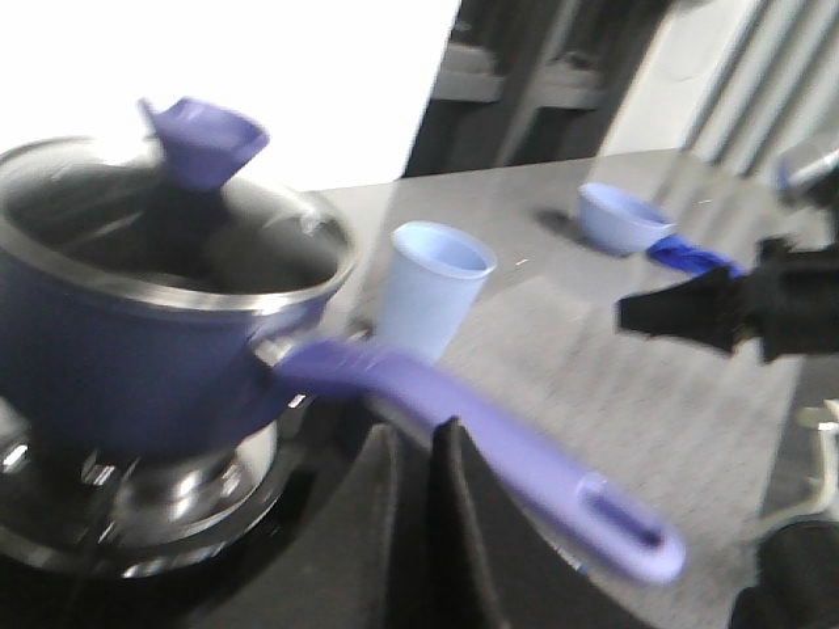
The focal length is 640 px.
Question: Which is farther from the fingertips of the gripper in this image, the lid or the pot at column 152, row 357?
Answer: the lid

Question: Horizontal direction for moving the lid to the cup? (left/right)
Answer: right

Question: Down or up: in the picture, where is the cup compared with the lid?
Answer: down

